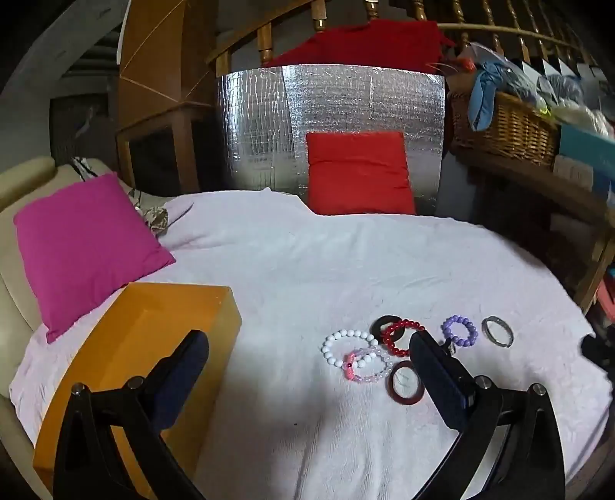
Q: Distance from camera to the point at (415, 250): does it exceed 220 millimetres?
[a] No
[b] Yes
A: b
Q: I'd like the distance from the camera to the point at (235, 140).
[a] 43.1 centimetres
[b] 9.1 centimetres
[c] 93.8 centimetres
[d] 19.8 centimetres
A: c
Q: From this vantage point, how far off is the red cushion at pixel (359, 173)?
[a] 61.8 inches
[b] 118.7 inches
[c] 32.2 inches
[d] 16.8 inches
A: c
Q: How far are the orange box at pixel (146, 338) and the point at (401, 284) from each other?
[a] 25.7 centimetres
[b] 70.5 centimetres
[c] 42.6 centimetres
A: c
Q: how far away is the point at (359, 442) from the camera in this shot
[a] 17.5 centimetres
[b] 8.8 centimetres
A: a
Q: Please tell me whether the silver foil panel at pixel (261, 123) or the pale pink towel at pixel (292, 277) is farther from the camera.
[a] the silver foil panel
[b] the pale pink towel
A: a
